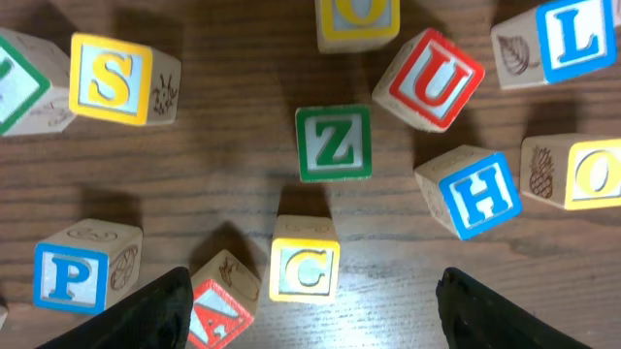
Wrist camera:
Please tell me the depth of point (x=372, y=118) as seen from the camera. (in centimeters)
Somewhere near 15.6 cm.
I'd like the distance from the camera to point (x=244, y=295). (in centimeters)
14.7 cm.
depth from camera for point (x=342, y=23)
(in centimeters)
Point (x=342, y=23) sits about 11.9 cm away.
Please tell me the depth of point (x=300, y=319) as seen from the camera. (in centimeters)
The depth is 17.5 cm.
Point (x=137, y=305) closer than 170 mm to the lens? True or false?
True.
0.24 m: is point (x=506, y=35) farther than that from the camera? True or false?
False.
